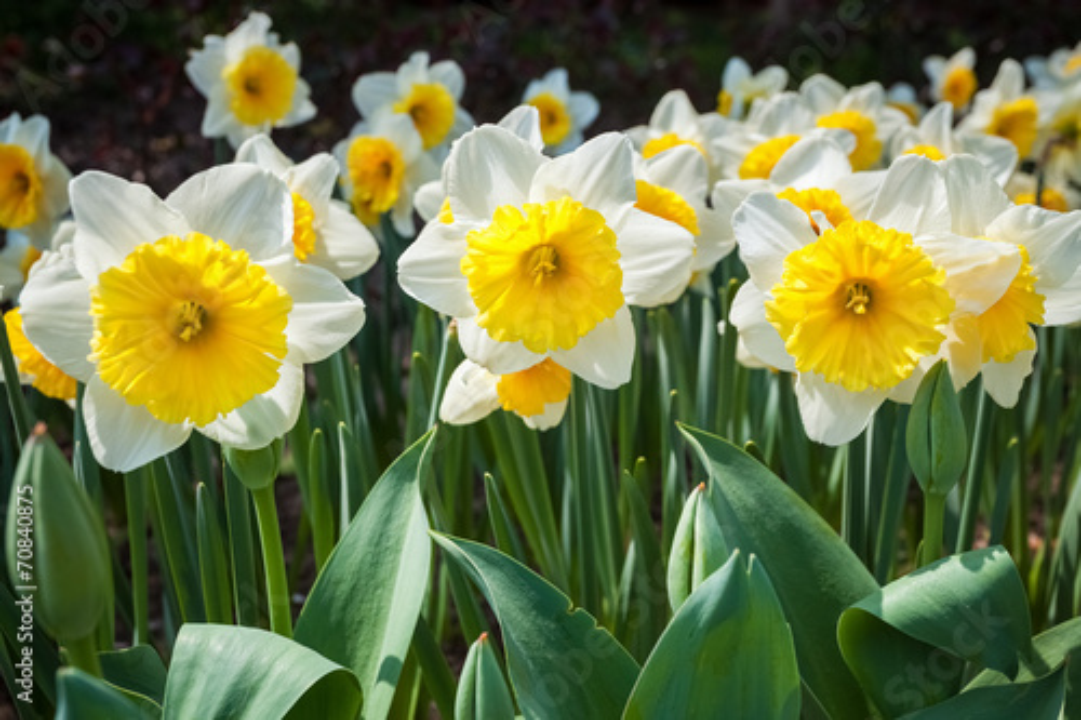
depth at the green leaf seen at (548, 641): 478 mm
camera depth of the broad green leaf seen at (792, 565): 510 mm
the flower center seen at (189, 329) distance from viewpoint: 482 mm
shallower of point (340, 418) and the white petal seen at (238, 208): The white petal seen at (238, 208)
depth to the green stem seen at (273, 561): 515 mm
estimated 3D distance, the white petal seen at (238, 208) to the green leaf seen at (548, 641): 148 mm
